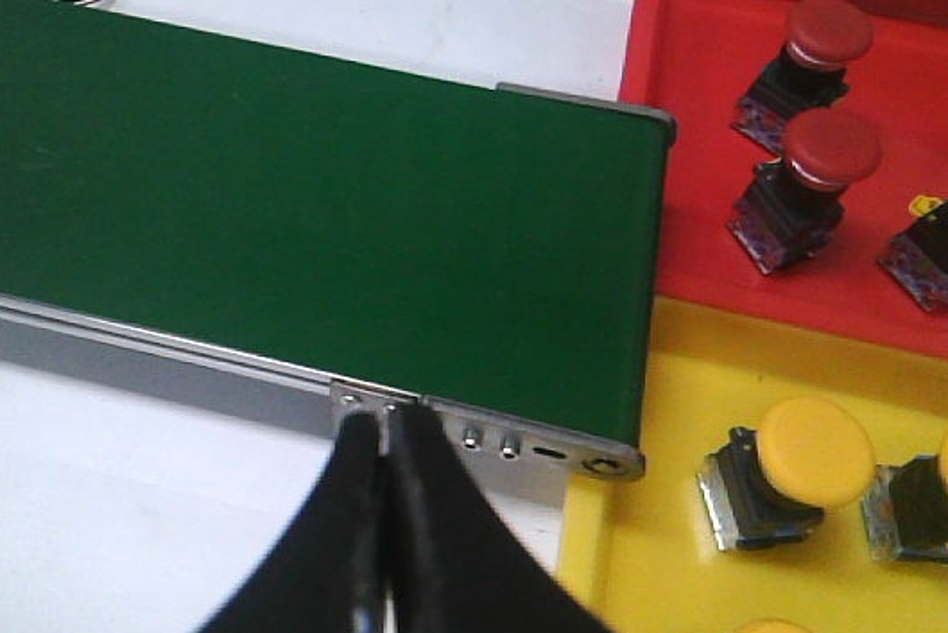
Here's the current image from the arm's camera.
From the fingertips, the distance to the red button at pixel x=832, y=146 comes to 31 cm.
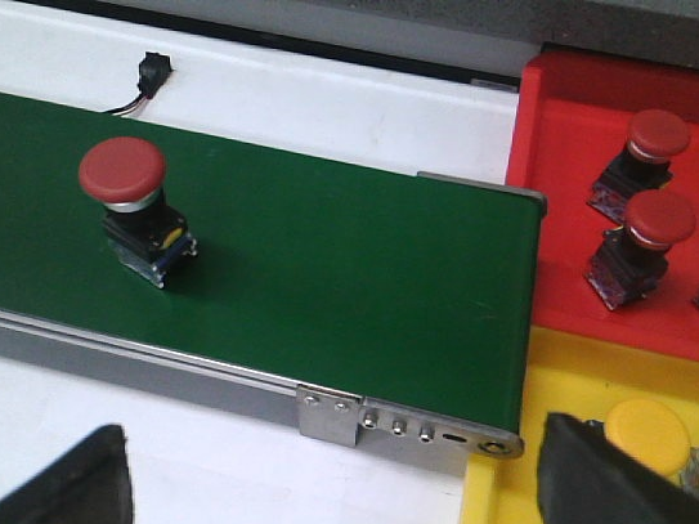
From the fingertips, the distance to the yellow tray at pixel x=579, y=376 comes to 31 cm.
